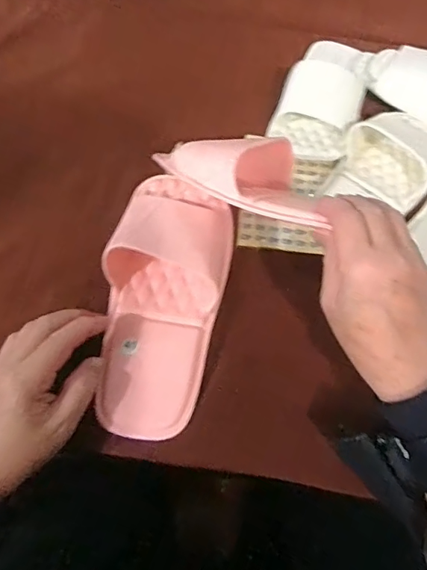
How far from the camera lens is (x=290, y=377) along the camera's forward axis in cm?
39.6

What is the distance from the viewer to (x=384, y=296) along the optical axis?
0.280 metres

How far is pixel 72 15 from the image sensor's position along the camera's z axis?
645mm

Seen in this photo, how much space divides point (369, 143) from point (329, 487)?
374mm

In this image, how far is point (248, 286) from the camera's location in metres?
0.433

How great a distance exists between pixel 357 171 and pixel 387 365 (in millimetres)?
268

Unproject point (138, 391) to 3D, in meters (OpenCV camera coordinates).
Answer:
(-0.058, 0.083, 0.370)

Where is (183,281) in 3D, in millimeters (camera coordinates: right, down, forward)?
(-26, -4, 407)

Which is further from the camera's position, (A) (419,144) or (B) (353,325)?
(A) (419,144)

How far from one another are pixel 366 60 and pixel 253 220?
0.304 meters

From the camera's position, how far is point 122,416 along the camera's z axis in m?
0.365

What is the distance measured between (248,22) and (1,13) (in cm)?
35.8

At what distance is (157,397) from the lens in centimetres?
37.1

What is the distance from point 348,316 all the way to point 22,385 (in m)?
0.225

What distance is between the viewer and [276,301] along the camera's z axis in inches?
16.89

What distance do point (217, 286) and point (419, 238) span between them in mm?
221

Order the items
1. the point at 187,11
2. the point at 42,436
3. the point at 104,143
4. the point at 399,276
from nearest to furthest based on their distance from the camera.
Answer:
the point at 399,276 < the point at 42,436 < the point at 104,143 < the point at 187,11

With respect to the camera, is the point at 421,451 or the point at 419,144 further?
the point at 419,144

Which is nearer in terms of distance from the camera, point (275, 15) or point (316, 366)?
point (316, 366)

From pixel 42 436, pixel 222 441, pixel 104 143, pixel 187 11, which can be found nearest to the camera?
pixel 42 436

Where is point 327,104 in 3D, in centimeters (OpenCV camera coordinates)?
(13.8, -21.9, 54.2)

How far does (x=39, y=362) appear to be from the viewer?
13.15 inches

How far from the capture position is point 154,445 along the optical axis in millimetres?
366
